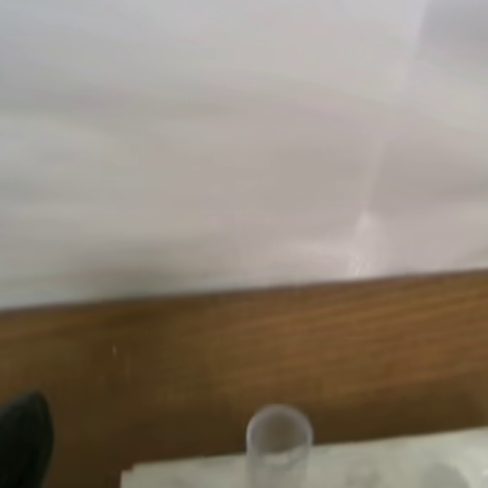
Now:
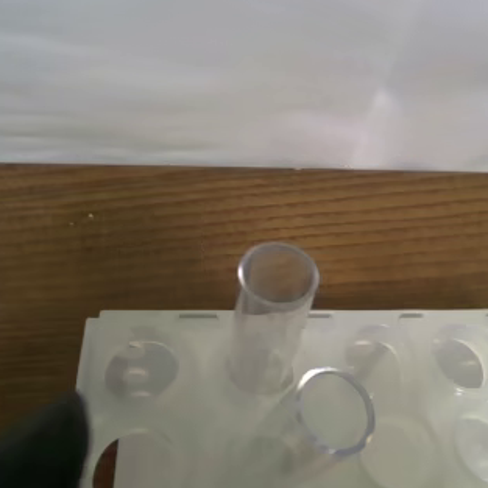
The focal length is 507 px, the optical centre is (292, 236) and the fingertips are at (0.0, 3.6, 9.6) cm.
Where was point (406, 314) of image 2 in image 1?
[395, 443]
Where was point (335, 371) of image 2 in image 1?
out of view
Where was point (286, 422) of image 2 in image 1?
out of view
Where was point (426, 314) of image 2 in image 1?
[412, 441]
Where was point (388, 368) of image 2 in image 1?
out of view
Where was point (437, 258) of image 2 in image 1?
[433, 360]
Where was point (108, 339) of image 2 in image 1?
out of view
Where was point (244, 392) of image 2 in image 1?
out of view
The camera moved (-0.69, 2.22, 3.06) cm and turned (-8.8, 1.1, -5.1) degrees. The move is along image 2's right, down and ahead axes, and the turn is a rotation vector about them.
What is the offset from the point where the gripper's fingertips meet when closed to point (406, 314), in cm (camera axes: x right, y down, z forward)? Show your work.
In image 1: (395, 443)
Lens distortion: small
With the camera's turn undone = (395, 443) rotated by (8.8, -1.1, 5.1) degrees = (366, 364)
Parallax in y = 364 - 314 = 50 px
Pixels from centre = 364 - 236 = 128 px
Depth = (focal length · move down - pixels from centre · move ahead) / parallax = (507 · 2.22 - 128 · 3.06) / 50 = (1125.54 - 391.68) / 50 = 733.86 / 50 = 14.7 cm
Right of the camera = (x - centre x) · depth / focal length = (406 - 292) · 14.7 / 507 = 3.3 cm
Down from the camera = (y - centre y) · depth / focal length = (314 - 236) · 14.7 / 507 = 2.3 cm
Offset = (right, down, depth) - fingertips = (3.3, 2.3, 14.7) - (0.0, 3.6, 9.6) = (3.3, -1.3, 5.1) cm
Between the fingers? no
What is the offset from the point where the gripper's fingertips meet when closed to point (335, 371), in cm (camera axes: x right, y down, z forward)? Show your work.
In image 1: out of view, so can't triangulate
Depth by eye ≈ 13.5 cm
Right of the camera = (x - centre x) · depth / focal length = (335 - 292) · 13.5 / 507 = 1.1 cm
Down from the camera = (y - centre y) · depth / focal length = (371 - 236) · 13.5 / 507 = 3.6 cm
Offset = (right, down, depth) - fingertips = (1.1, 3.6, 13.5) - (0.0, 3.6, 9.6) = (1.1, 0.0, 3.9) cm
Between the fingers? no
